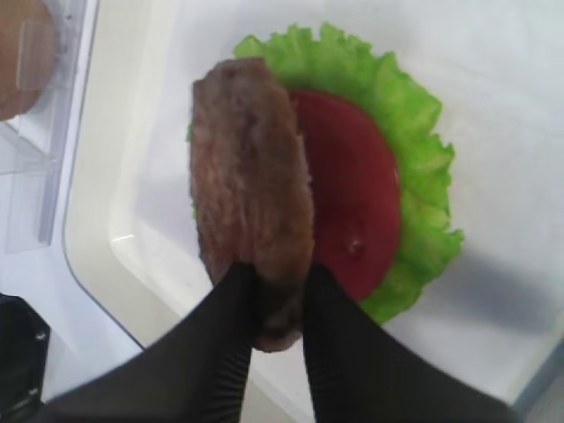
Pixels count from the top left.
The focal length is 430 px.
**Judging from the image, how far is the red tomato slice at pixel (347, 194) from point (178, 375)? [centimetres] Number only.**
9

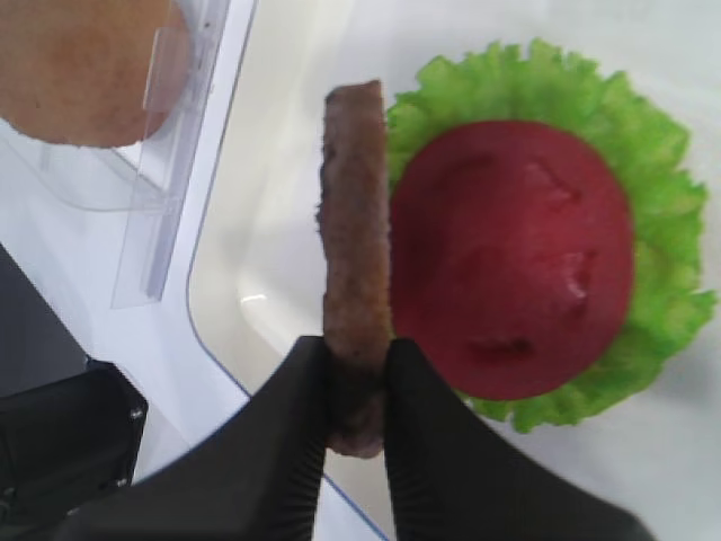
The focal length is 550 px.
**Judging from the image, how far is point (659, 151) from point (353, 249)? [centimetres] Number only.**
9

